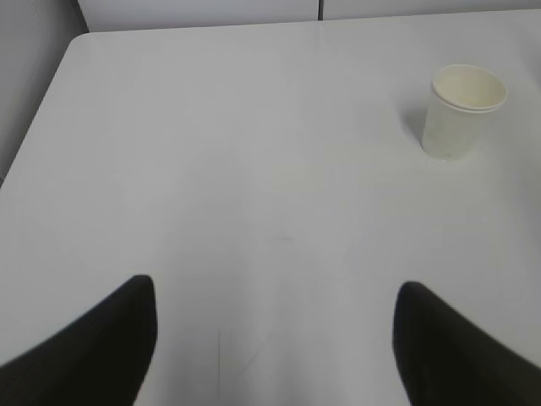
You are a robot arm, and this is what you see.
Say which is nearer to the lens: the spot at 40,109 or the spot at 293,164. The spot at 293,164.
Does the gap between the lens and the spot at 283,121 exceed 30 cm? Yes.
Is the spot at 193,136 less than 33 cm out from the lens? No.
